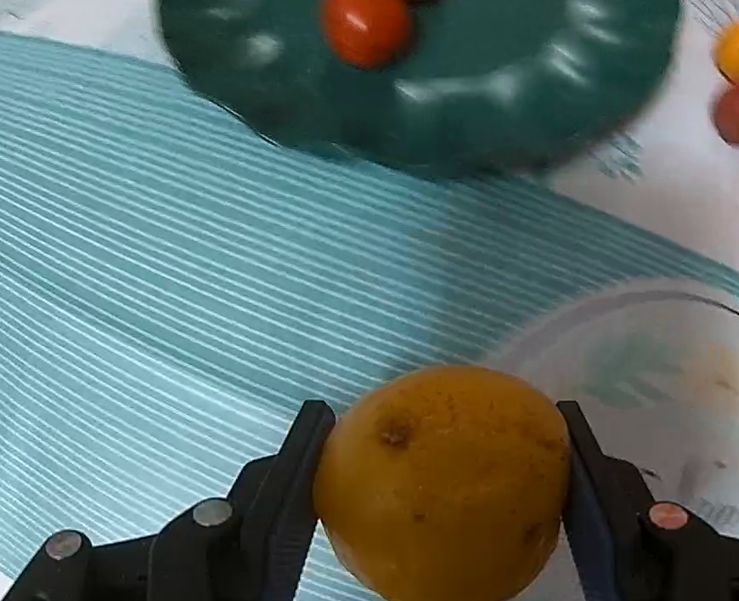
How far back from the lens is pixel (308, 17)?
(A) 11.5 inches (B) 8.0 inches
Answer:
(B) 8.0 inches
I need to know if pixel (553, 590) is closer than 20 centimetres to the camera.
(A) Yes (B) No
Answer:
(A) Yes
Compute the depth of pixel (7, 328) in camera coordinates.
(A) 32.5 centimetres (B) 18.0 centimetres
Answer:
(B) 18.0 centimetres
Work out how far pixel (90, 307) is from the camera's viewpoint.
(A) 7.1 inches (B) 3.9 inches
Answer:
(A) 7.1 inches
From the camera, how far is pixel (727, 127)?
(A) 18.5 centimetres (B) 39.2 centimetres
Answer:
(A) 18.5 centimetres
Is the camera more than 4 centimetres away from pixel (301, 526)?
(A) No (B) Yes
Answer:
(B) Yes
